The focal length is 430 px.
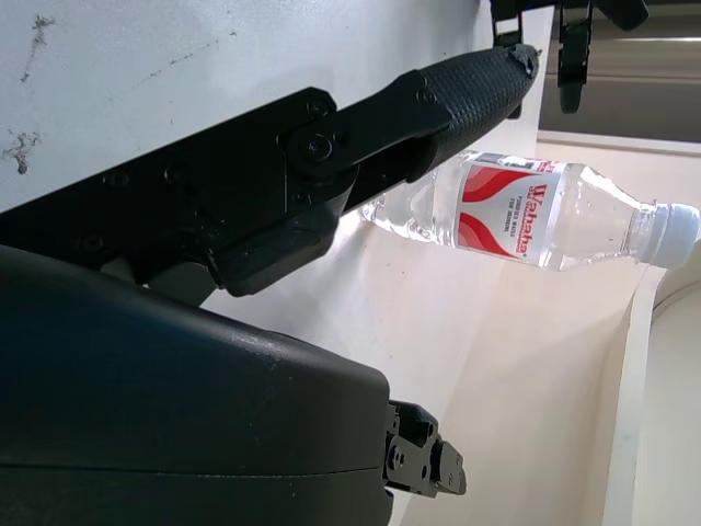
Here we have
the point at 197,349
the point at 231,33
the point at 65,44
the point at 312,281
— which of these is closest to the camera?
the point at 197,349

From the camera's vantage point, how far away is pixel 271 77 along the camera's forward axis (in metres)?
0.181

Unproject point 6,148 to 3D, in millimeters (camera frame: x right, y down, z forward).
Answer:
(-88, -29, 106)

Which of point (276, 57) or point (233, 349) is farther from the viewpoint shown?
point (276, 57)

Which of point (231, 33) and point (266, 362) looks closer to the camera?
point (266, 362)

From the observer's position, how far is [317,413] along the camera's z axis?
0.073 meters

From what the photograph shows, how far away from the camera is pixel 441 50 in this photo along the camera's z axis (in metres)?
0.337

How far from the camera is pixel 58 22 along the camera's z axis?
10.9cm

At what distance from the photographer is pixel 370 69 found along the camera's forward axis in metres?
0.249

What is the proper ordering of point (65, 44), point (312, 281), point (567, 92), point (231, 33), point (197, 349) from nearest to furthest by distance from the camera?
point (197, 349) < point (65, 44) < point (231, 33) < point (312, 281) < point (567, 92)

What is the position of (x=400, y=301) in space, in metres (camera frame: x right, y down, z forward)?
(0.037, 0.034, 0.388)

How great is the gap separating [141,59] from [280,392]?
11.7cm

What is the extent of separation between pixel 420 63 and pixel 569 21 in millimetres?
169

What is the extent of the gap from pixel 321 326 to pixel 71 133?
0.589 ft

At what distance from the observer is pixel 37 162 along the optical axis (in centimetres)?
11.3

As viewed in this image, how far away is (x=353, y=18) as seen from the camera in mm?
223

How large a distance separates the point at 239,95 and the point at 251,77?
0.010m

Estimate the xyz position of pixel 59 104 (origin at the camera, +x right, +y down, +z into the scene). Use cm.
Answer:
(-8.0, -4.3, 11.4)

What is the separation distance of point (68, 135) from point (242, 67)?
72 mm

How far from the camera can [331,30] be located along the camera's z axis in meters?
0.209

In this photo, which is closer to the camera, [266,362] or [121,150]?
[266,362]

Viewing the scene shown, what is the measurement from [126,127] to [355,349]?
232 mm

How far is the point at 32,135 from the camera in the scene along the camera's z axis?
4.34 inches
